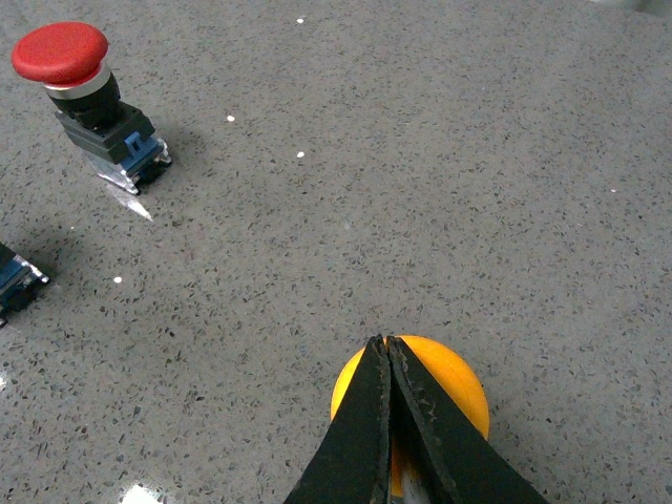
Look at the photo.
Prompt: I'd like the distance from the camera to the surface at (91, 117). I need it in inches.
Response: 7.5

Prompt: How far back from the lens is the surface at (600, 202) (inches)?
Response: 8.9

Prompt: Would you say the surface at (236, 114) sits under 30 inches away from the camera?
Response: Yes.

